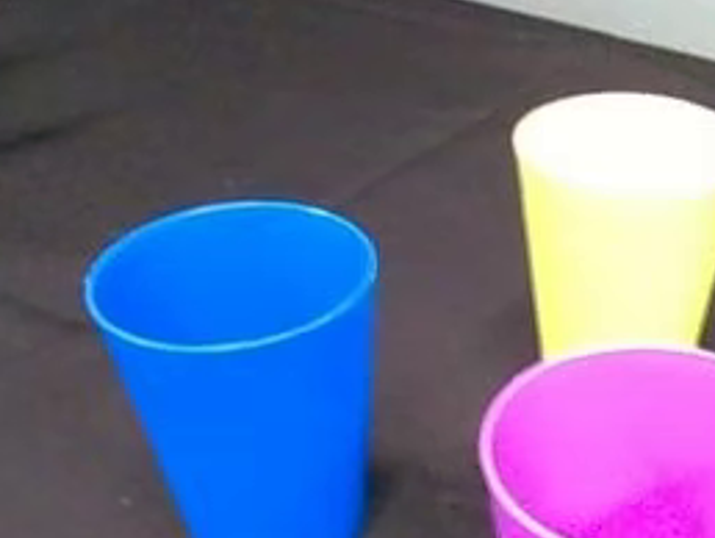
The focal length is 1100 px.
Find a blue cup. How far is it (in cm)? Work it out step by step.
Pixel: (242, 389)
Endpoints: (128, 393), (369, 393)
Size in pixels = 369 − 128 = 241 px
True size ≈ 5.3 cm
Depth = focal length × true size ÷ size in pixels = 1100 × 5.3 ÷ 241 = 24.2 cm
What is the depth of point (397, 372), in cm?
35.1
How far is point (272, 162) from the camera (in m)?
0.468
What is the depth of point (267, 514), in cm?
25.8
